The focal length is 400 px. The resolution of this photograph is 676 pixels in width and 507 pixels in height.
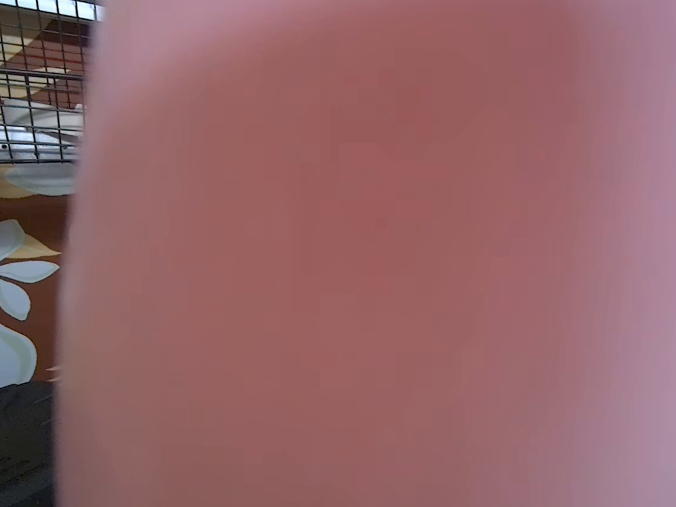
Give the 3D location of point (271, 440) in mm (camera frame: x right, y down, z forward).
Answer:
(-11, 29, 67)

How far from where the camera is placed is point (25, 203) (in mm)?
388

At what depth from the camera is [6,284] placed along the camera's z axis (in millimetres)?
400

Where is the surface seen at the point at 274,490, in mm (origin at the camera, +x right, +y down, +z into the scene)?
(-10, 37, 67)

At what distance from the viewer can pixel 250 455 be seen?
6.7cm

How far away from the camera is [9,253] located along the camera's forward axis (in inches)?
15.46

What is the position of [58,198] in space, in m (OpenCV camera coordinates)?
(-0.274, -0.051, 0.402)

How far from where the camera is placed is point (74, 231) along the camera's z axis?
0.076m

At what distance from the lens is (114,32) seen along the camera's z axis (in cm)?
7.0

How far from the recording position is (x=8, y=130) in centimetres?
25.2

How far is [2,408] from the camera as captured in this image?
0.354 m

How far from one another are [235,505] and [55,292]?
0.450 meters

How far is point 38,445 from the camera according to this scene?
0.321m
